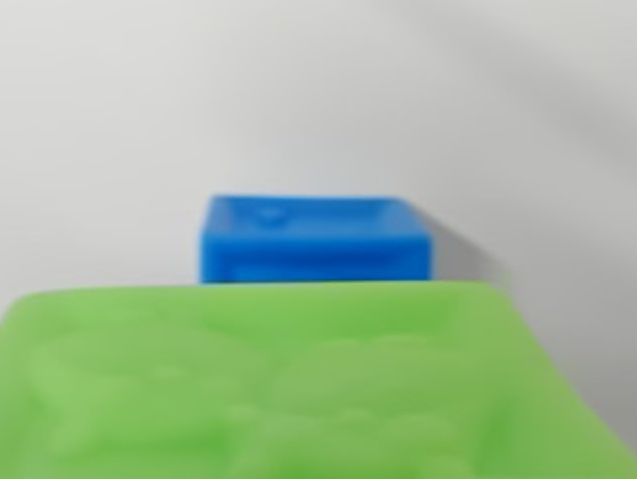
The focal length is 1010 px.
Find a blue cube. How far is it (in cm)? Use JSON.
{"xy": [259, 237], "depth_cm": 22.9}
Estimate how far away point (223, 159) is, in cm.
27.2
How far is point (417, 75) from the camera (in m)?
0.266
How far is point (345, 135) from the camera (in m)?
0.270
